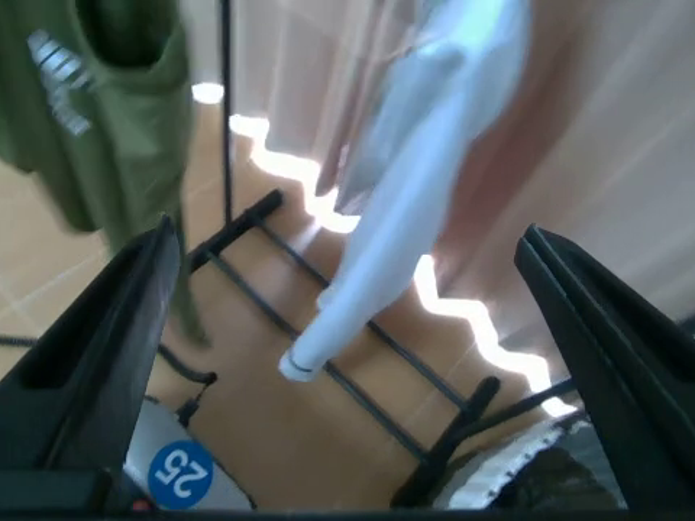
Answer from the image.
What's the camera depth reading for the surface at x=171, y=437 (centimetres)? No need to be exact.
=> 73 cm
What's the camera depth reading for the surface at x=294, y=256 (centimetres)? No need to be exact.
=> 120 cm
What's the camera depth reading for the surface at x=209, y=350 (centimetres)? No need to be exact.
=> 106 cm
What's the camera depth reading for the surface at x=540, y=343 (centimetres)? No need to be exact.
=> 108 cm
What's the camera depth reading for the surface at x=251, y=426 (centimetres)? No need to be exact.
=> 100 cm
